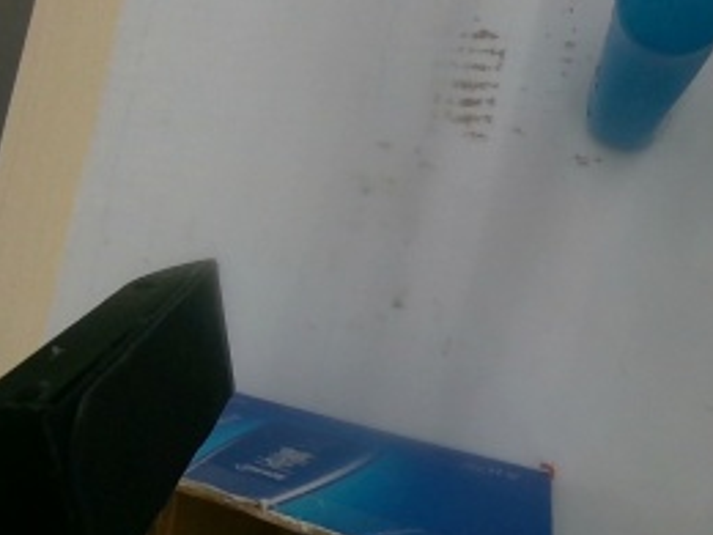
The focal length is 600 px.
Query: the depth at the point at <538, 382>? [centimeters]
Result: ~34.9 cm
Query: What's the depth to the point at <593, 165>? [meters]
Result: ~0.348 m
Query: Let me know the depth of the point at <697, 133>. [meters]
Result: ~0.331 m
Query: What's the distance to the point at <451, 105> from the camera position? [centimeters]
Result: ~37.8 cm
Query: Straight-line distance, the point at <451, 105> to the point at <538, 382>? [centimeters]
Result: ~18.3 cm
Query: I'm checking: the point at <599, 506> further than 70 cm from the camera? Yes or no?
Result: no
